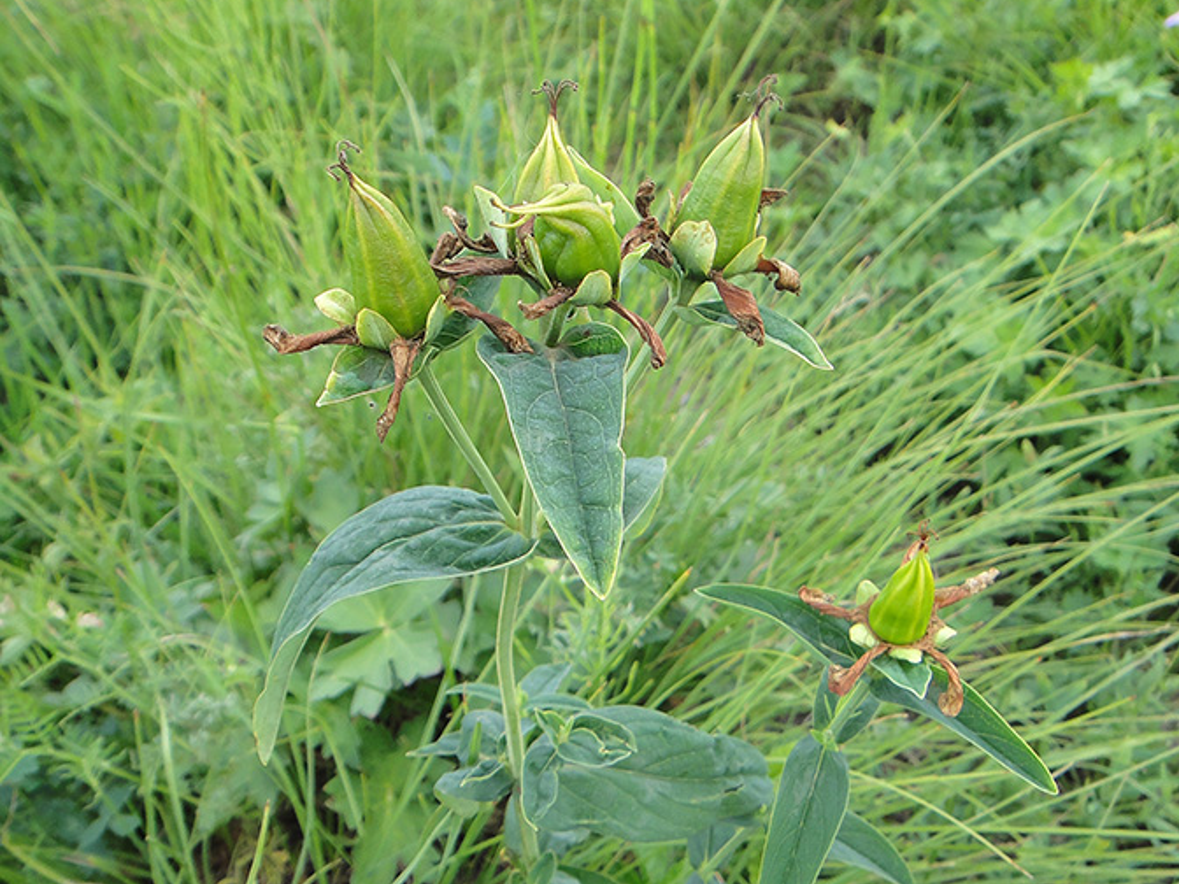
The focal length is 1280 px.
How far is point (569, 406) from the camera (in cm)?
16.2
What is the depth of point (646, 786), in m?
0.222
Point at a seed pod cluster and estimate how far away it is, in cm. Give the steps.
Position in the image: (546, 255)
Opposite edges: (267, 328), (778, 192)
Size in the image = sqrt((778 - 267)^2 + (328 - 192)^2) = 529 px
True size ≈ 6.9 cm
Distance from the camera = focal length * true size / size in the image = 1280 * 6.9 / 529 = 16.7 cm
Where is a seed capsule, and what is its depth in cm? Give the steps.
Position in the image: (386, 260)
Opposite edges: (341, 160), (414, 335)
Size in the image = sqrt((414 - 341)^2 + (335 - 160)^2) = 190 px
True size ≈ 2.4 cm
Distance from the camera = focal length * true size / size in the image = 1280 * 2.4 / 190 = 16.2 cm
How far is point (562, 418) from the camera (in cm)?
16.1
